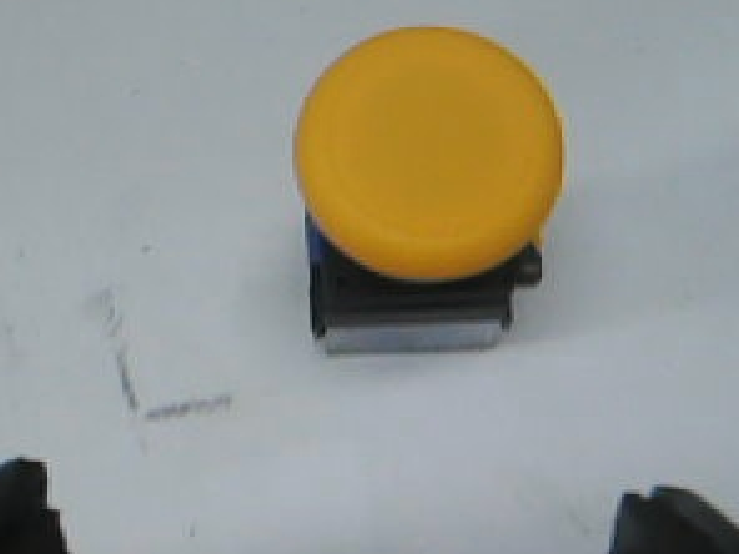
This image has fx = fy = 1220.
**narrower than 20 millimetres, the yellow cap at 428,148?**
No.

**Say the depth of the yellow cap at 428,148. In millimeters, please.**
168 millimetres.

